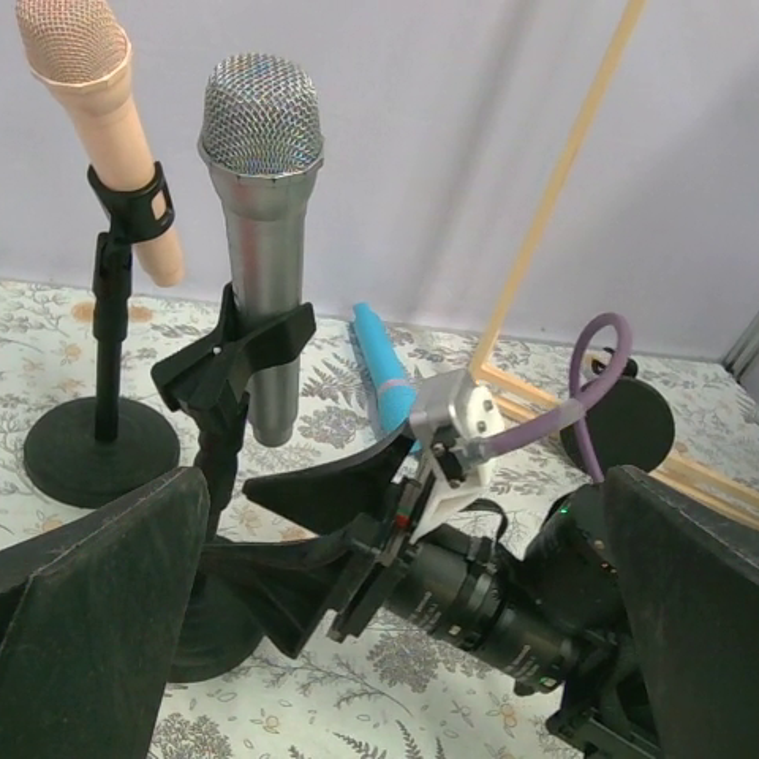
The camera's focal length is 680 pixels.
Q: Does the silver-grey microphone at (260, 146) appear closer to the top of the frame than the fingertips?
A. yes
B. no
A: A. yes
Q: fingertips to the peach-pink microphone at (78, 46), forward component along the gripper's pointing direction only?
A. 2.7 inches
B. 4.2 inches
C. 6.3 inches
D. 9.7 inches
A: D. 9.7 inches
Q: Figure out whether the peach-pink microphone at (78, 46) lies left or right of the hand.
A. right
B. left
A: B. left
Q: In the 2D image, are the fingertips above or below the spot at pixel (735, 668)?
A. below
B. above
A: B. above
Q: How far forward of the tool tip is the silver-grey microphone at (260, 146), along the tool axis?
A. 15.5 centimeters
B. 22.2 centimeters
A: A. 15.5 centimeters
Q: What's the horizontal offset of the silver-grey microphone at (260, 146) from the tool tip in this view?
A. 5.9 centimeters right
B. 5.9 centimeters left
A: B. 5.9 centimeters left
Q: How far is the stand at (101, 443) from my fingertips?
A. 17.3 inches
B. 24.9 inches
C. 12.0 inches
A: A. 17.3 inches
